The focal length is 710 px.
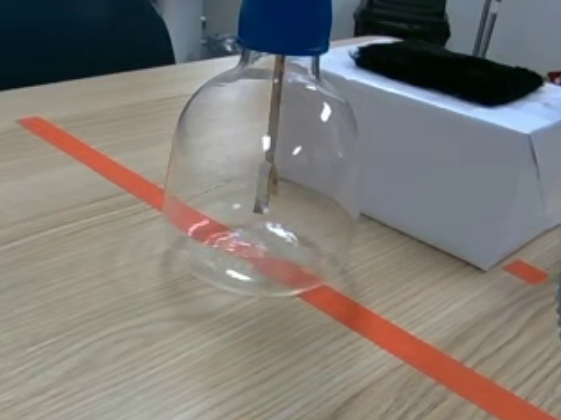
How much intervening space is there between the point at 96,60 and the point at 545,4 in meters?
2.172

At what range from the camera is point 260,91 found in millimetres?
307

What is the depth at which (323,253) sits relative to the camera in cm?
33.2

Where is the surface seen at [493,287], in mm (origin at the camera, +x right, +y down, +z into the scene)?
(108, 40, 375)

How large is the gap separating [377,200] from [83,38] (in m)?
0.348

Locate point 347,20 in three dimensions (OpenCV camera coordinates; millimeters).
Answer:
(221, -643, 2510)

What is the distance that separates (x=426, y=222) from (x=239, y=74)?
0.479ft

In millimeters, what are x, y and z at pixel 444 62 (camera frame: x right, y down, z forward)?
(94, -86, 433)

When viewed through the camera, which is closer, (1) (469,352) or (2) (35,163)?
(1) (469,352)

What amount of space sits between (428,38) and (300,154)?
6.801ft

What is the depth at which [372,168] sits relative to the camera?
41.7cm

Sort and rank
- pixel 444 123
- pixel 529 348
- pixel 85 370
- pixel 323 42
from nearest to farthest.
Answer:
pixel 85 370 → pixel 323 42 → pixel 529 348 → pixel 444 123

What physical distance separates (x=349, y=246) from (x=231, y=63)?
0.376 m

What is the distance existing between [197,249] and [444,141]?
145 millimetres

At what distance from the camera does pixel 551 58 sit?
8.341 feet

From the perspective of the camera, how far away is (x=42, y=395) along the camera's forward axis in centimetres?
24.8

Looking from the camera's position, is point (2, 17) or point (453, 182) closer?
point (453, 182)

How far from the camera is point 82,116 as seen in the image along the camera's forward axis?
20.12 inches

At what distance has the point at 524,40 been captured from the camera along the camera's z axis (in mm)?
2523

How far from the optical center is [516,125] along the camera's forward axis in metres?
0.362

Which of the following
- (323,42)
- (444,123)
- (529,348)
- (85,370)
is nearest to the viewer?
(85,370)

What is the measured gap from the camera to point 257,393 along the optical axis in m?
0.269

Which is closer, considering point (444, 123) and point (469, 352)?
point (469, 352)
